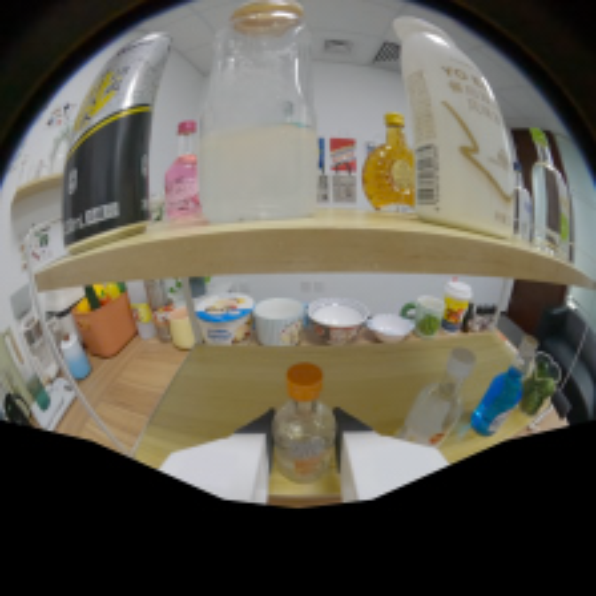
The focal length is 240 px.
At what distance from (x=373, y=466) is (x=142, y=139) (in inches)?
6.69

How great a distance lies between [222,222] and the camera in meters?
0.070

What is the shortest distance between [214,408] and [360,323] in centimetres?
38.0

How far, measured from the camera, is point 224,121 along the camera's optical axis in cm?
5.5

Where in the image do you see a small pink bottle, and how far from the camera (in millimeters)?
(184, 171), 159 millimeters

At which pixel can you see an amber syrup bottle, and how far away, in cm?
(389, 166), 15.3 cm

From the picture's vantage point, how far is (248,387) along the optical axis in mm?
227

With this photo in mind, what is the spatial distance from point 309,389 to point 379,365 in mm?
190

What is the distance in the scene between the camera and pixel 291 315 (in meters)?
0.557

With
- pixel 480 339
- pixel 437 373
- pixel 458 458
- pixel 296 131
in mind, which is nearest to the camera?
pixel 296 131

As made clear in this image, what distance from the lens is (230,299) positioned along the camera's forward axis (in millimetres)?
568

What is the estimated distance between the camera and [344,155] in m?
1.568

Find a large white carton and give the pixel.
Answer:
(453,126)

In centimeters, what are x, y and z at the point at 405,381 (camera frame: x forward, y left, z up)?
(22.2, -11.7, -8.9)

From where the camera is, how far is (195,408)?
194 mm

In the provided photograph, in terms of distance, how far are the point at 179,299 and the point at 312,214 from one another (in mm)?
1143

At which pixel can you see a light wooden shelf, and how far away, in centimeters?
(307, 246), 5.1 centimeters

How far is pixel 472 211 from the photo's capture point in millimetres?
61

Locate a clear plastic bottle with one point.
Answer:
(437,400)

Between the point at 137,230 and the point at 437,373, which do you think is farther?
the point at 437,373

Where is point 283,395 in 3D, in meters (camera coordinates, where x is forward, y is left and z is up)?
(0.217, 0.015, -0.095)

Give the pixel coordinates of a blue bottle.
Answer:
[498,397]

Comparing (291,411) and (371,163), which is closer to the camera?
(291,411)
